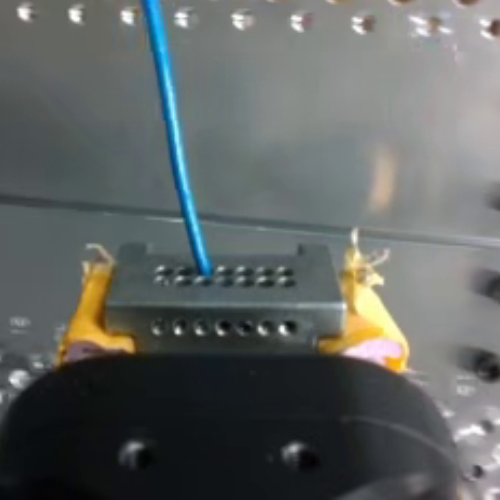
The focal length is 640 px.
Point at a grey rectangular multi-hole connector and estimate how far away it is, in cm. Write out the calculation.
Pixel: (266, 307)
Edge pixels: (108, 298), (341, 298)
Span in the image = 341 - 108 = 233 px
Actual span: about 4.2 cm
Distance = focal length * actual span / span in the image = 640 * 4.2 / 233 = 11.5 cm
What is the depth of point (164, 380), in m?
0.082
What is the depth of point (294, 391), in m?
0.080
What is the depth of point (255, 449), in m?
0.072
